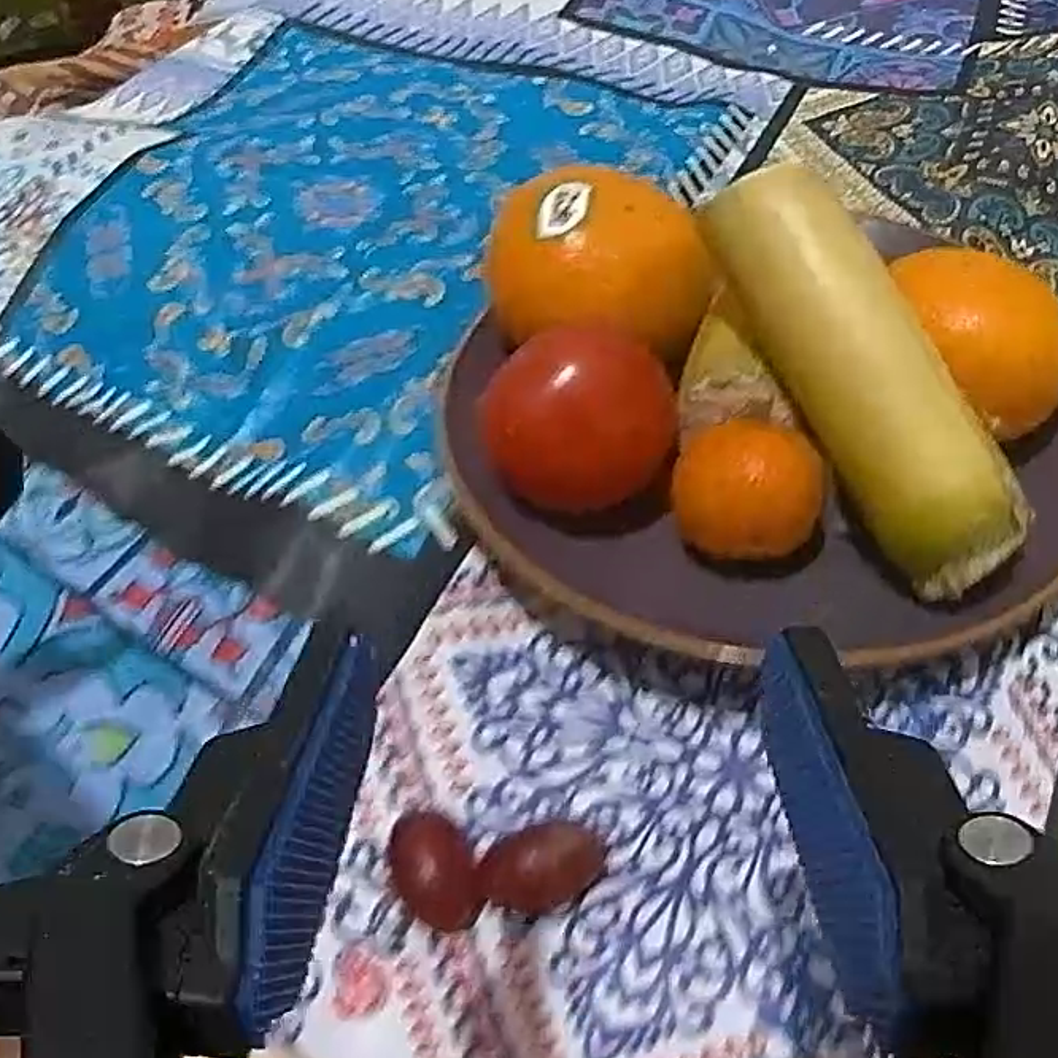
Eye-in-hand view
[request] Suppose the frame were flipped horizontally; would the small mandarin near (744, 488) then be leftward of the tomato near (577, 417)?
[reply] Yes.
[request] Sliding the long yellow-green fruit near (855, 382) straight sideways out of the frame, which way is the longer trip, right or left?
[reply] Left.
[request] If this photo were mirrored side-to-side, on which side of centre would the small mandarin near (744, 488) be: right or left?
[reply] Left.
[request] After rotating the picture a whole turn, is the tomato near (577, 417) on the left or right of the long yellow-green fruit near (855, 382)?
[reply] Left.
